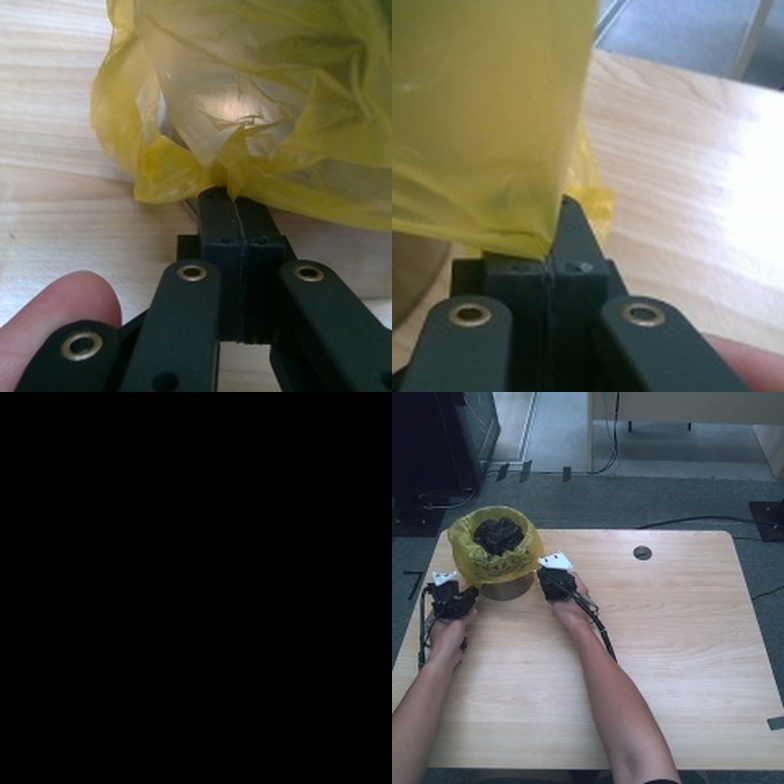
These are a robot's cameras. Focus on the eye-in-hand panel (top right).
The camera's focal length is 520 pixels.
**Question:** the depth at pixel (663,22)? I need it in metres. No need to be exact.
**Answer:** I'd estimate 1.75 m.

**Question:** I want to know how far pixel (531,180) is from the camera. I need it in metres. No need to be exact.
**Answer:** Roughly 0.09 m.

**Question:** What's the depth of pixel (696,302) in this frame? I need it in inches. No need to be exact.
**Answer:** 6 in, roughly.

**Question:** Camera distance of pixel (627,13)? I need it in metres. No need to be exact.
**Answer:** It's 1.78 m away.

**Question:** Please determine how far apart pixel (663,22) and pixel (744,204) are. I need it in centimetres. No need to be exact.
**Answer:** Roughly 166 cm in a straight line.

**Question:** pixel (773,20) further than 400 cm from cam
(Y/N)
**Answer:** N

